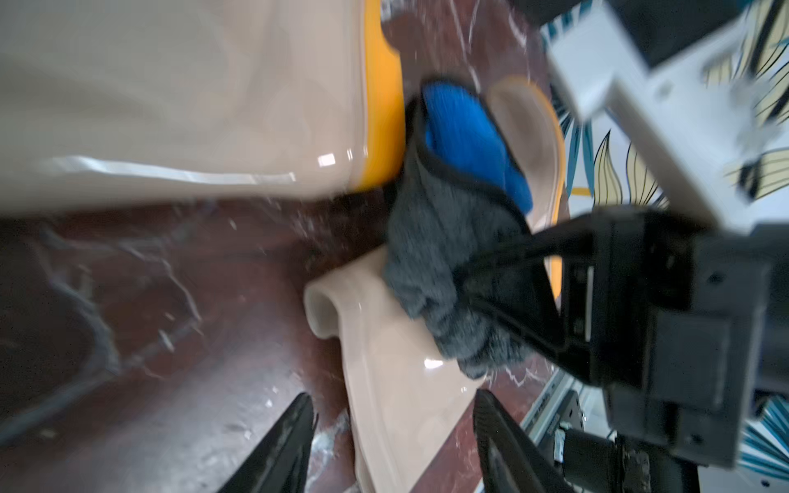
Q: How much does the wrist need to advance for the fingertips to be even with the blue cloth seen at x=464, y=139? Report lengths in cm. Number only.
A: 8.1
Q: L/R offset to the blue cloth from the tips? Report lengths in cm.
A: right: 3.5
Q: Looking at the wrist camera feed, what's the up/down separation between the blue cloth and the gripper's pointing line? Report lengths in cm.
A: up: 7.0
